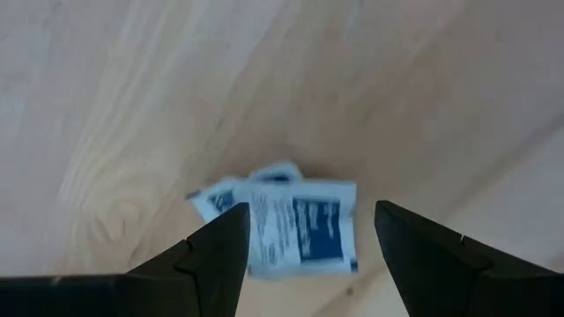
Question: By how much, and which way, is the loose packets off to the side of the gripper? I need it in m. Answer in JSON. Positive means right.
Answer: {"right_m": -0.009}

Question: by how far is the loose packets above or below the gripper axis in the wrist cam image
I need it in m. Answer in JSON. Count down as positive.
Answer: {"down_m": 0.010}

Question: how far ahead along the gripper direction is the loose packets
I need it in m. Answer in JSON.
Answer: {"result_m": 0.006}

